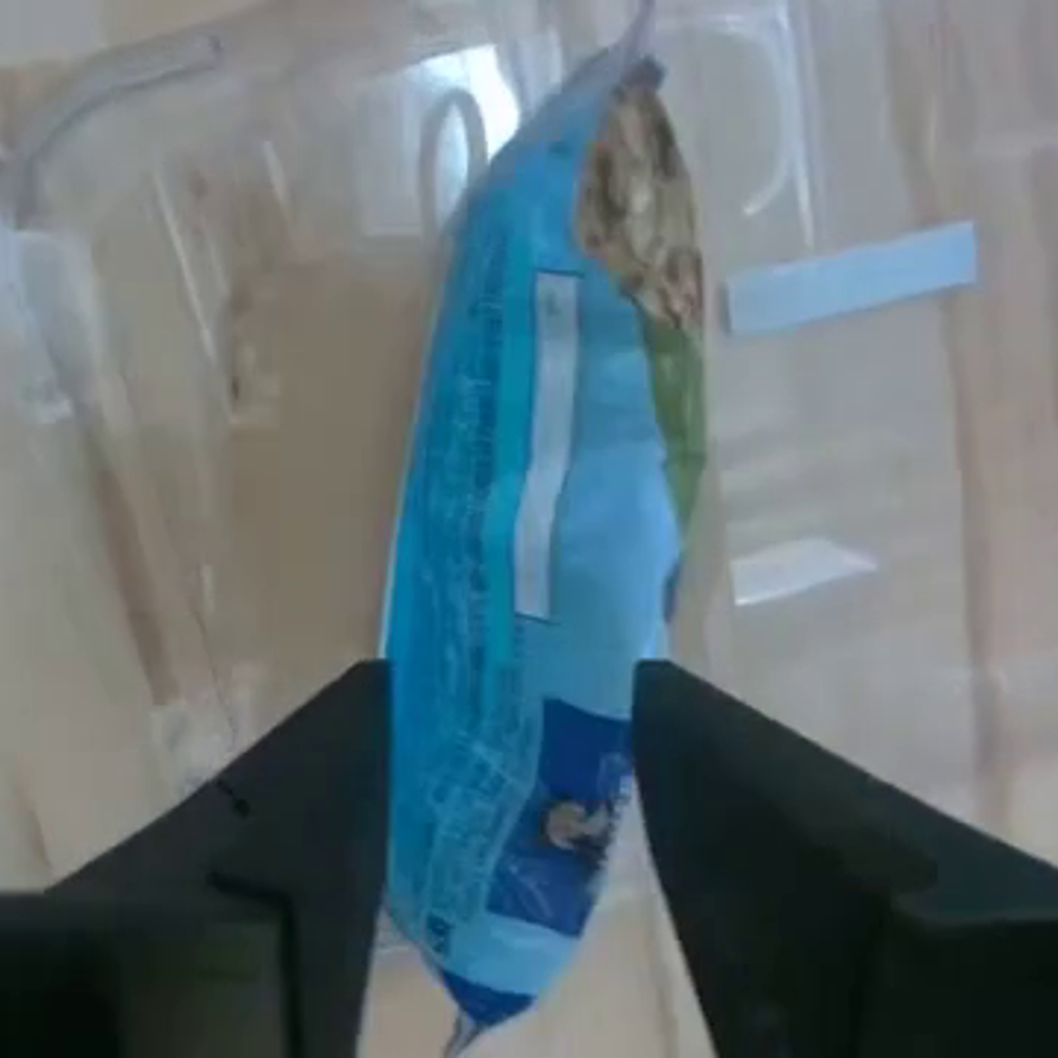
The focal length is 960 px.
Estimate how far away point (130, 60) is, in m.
0.132
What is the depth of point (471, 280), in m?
0.116
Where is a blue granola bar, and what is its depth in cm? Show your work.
Pixel: (527, 468)
Opposite edges: (402, 502), (676, 552)
Size in pixels = √((676 − 402)² + (552 − 502)²) = 279 px
True size ≈ 3.7 cm
Distance = focal length × true size ÷ size in pixels = 960 × 3.7 ÷ 279 = 12.7 cm
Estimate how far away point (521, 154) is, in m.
0.110
